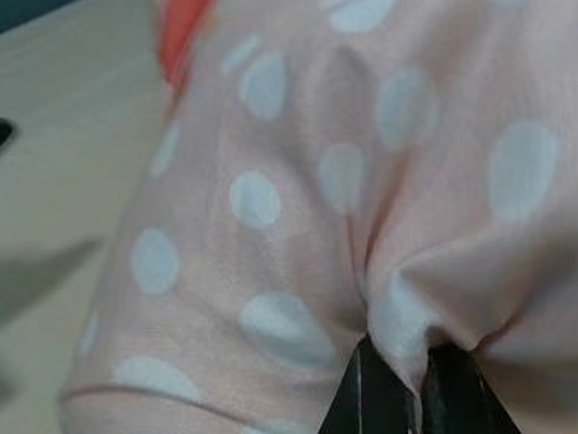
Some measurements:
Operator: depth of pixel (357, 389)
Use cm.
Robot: 8.1 cm.
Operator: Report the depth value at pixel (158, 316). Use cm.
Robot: 12.2 cm.
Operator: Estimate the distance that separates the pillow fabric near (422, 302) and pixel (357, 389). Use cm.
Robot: 1.5 cm.
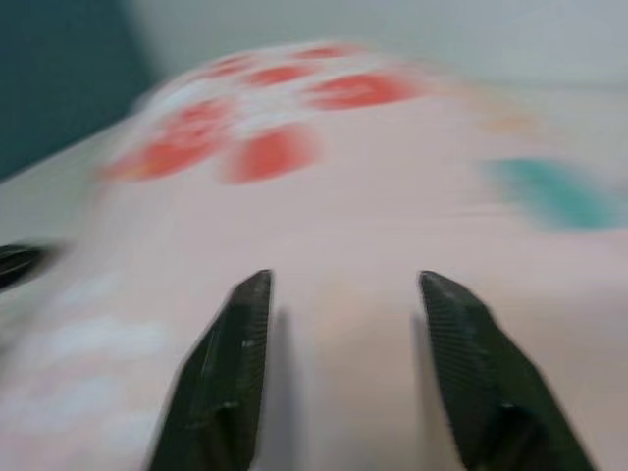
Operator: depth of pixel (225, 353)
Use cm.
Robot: 7.5 cm.
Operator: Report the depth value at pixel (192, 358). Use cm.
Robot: 7.7 cm.
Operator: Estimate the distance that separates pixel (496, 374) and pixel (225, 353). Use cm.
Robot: 5.0 cm.
